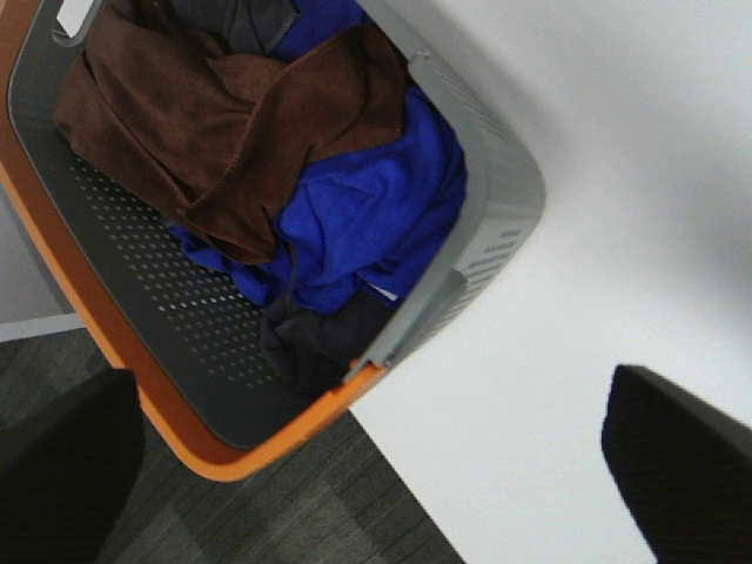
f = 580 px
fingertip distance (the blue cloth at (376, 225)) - 11.2in.
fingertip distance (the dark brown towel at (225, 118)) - 14.3in.
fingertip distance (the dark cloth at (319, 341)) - 12.6in.
